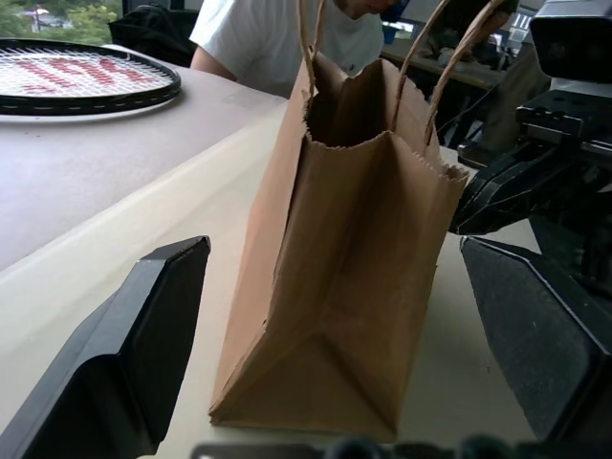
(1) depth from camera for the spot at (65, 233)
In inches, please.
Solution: Roughly 9.9 inches.
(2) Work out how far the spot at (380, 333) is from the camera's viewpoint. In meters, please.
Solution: Roughly 0.136 meters.
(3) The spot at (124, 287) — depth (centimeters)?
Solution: Roughly 7.1 centimeters.
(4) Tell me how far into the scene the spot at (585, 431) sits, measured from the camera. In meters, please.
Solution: Roughly 0.063 meters.
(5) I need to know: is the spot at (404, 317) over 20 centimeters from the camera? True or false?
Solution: False.
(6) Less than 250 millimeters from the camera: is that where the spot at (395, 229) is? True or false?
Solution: True.
